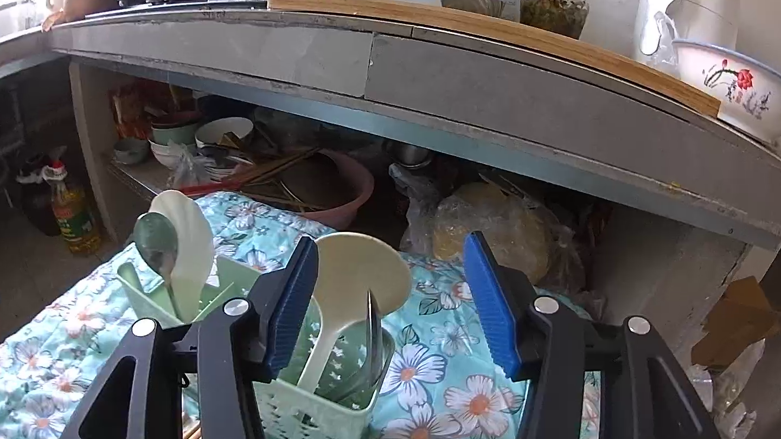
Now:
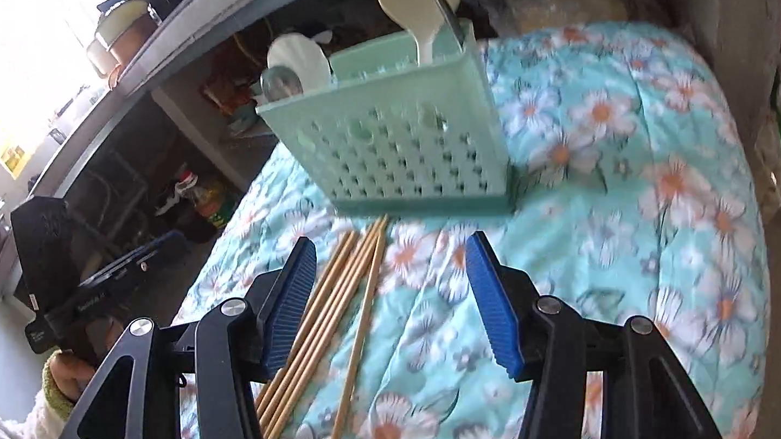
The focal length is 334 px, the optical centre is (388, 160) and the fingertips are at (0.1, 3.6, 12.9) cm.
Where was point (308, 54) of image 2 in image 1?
[198, 228]
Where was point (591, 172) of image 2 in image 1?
out of view
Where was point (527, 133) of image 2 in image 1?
[395, 398]
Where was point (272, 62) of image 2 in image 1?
[160, 207]
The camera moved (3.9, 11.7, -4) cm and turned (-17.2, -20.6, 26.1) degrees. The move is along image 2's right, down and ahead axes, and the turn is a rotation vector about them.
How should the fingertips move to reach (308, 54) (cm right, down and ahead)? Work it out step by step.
Same point in image 1: (198, 228)
Lens distortion: too large to triangulate
Estimated depth ≈ 29.2 cm
Right of the camera ≈ -7.4 cm
Down from the camera ≈ -9.9 cm
From the fingertips = (right, down, depth) − fingertips = (-7.4, -9.9, 29.2) − (0.1, 3.6, 12.9) = (-7.5, -13.5, 16.3) cm
Between the fingers? no
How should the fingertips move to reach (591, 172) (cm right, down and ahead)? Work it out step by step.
Same point in image 1: out of view, so can't triangulate
Estimated depth ≈ 22.6 cm
Right of the camera ≈ 15.8 cm
Down from the camera ≈ 0.9 cm
From the fingertips = (right, down, depth) − fingertips = (15.8, 0.9, 22.6) − (0.1, 3.6, 12.9) = (15.7, -2.7, 9.7) cm
Between the fingers? no
